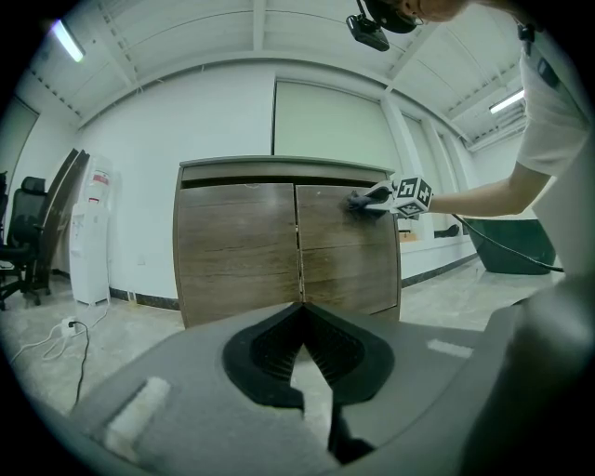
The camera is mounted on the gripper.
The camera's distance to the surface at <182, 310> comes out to 31.8 centimetres.
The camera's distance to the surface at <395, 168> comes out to 130.9 centimetres.
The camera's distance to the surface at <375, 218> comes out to 44.2 centimetres.
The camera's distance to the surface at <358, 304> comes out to 41.0 centimetres.
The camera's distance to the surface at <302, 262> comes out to 39.4 centimetres.
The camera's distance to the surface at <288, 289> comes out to 38.3 centimetres.
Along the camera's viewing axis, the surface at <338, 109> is 126.9 centimetres out.
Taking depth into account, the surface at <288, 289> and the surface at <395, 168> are 171.9 centimetres apart.
